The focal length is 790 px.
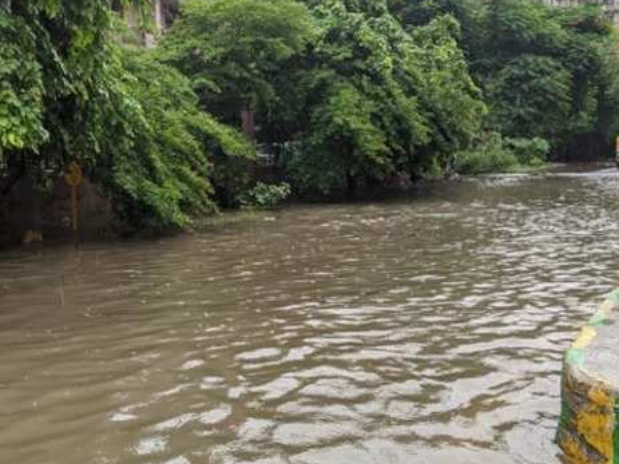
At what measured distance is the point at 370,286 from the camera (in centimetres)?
847

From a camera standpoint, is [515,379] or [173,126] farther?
[173,126]

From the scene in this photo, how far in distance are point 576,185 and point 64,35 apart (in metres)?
20.3

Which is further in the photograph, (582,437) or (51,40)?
(51,40)

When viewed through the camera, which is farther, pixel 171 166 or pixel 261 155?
pixel 261 155

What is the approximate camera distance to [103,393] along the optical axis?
4.68m

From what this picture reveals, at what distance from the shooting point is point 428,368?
17.4ft

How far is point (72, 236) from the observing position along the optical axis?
13682 mm

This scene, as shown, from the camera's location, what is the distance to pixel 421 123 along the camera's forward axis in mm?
23471

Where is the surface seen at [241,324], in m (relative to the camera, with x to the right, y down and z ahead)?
(-0.58, 0.78, 6.64)

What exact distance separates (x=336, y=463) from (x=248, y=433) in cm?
58

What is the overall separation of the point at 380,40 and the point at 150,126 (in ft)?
33.8

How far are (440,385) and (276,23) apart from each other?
15.5 metres

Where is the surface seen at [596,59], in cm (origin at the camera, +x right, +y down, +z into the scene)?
(1608, -968, 4505)

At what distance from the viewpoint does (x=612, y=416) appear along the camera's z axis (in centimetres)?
330

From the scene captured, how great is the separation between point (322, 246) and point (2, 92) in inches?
209

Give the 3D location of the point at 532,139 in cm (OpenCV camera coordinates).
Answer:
(1165, -484, 4192)

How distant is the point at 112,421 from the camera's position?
4.21 metres

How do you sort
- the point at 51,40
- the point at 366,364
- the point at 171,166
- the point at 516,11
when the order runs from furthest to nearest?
the point at 516,11
the point at 171,166
the point at 51,40
the point at 366,364

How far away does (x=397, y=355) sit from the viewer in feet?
18.5

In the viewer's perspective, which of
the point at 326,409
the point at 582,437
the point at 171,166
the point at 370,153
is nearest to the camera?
the point at 582,437

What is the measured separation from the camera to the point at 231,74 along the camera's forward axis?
732 inches

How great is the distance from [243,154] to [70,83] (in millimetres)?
7478
